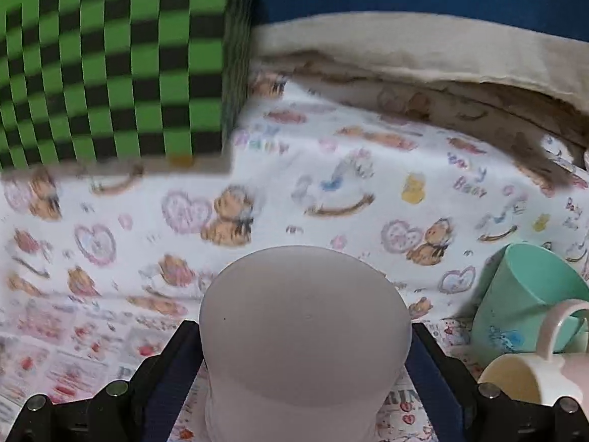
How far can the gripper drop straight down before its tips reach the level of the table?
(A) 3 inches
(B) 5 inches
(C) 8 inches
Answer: A
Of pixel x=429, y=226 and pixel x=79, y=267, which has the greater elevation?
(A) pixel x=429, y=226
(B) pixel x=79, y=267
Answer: A
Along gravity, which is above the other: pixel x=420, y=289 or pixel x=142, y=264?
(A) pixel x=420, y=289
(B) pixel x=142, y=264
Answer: B
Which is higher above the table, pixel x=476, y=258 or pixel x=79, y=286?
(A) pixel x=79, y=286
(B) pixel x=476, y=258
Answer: B
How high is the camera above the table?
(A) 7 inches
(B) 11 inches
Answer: A
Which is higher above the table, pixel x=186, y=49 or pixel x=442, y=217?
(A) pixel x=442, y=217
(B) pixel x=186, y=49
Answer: B
